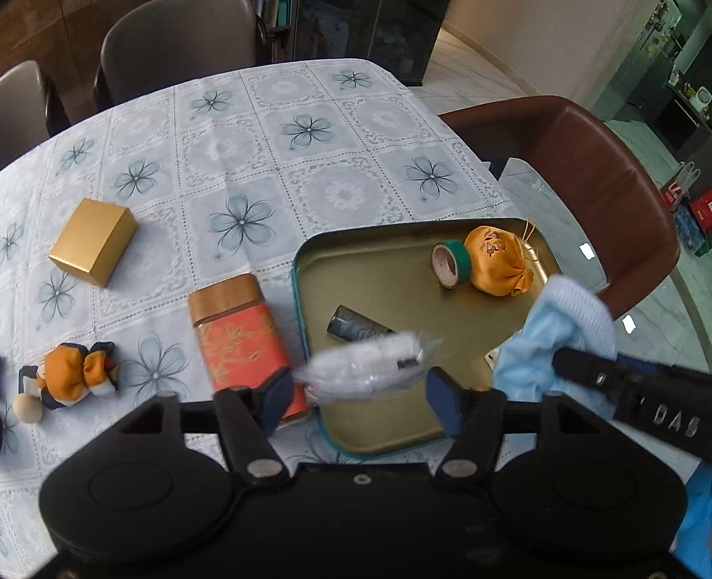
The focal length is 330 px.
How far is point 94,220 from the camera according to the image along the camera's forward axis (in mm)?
278

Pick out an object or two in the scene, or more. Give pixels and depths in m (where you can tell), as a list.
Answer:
- dark tube (356, 323): 0.293 m
- small cloth doll (73, 372)
- gold tray (311, 249): 0.323 m
- tape roll (450, 262): 0.348 m
- gold box (91, 246): 0.265 m
- orange pouch (496, 260): 0.329 m

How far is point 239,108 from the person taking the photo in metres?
0.44

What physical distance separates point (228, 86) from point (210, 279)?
386 mm

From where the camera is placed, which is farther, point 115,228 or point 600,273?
point 600,273

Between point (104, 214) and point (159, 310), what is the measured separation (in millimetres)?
137

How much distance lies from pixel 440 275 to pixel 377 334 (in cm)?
11.0

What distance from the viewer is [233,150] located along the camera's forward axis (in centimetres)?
39.7

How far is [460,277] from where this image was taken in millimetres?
326

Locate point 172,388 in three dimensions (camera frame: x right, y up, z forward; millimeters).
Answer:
(-178, -88, 264)

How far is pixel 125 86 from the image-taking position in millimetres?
683

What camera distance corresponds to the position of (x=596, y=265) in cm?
152.1

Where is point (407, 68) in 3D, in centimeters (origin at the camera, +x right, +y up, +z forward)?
(28.2, 147.2, 181.9)

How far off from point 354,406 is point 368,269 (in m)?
0.14

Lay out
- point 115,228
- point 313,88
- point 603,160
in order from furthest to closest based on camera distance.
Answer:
point 603,160 → point 313,88 → point 115,228

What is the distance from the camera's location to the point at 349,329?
0.29 m

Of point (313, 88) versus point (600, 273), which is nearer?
point (313, 88)

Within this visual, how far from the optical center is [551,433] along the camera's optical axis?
0.226ft
